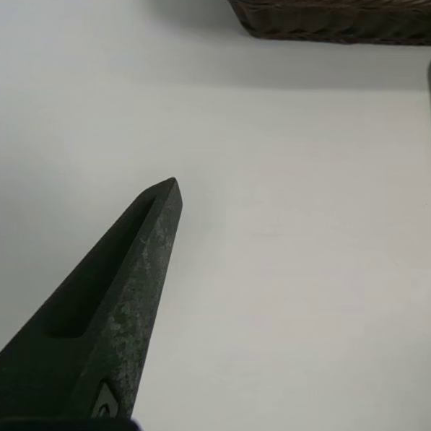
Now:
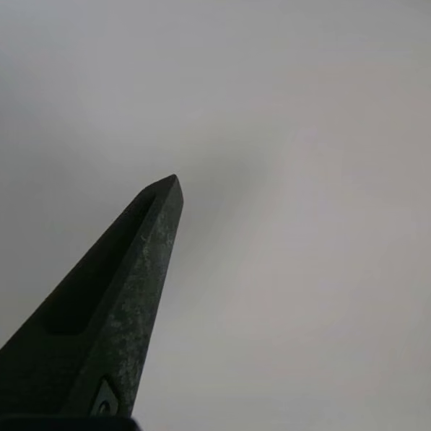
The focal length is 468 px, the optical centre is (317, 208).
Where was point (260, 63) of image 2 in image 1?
[259, 182]
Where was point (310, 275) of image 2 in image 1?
[297, 349]
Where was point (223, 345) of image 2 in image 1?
[227, 408]
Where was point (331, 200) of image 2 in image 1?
[314, 288]
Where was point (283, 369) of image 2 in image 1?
[275, 429]
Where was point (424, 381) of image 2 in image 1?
out of view
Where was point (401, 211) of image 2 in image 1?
[369, 297]
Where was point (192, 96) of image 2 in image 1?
[206, 208]
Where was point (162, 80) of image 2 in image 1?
[183, 196]
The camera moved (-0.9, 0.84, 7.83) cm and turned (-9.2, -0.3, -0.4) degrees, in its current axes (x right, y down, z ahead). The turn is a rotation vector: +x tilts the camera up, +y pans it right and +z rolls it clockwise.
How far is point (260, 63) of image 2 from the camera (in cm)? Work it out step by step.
In image 1: (259, 182)
Lens distortion: small
Without the rotation = (259, 182) rotated by (9.2, 0.3, 0.4) degrees = (261, 105)
Disparity in y = 105 - 63 = 42 px
Pixels from centre = 105 - 208 = -103 px
Depth = (focal length * move down - pixels from centre * move ahead) / disparity = (468 * 0.84 - (-103) * 7.83) / 42 = (393.12 - (-806.49)) / 42 = 1199.61 / 42 = 28.6 cm
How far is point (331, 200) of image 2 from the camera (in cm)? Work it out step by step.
In image 1: (314, 288)
Lens distortion: small
Without the rotation = (314, 288) rotated by (9.2, 0.3, 0.4) degrees = (316, 212)
Disparity in x = 316 - 331 = -15 px
Pixels from centre = 316 - 317 = -1 px
Depth = (focal length * move right - pixels from centre * move ahead) / disparity = (468 * (-0.9) - (-1) * 7.83) / (-15) = (-421.2 - (-7.83)) / (-15) = -413.37 / (-15) = 27.6 cm
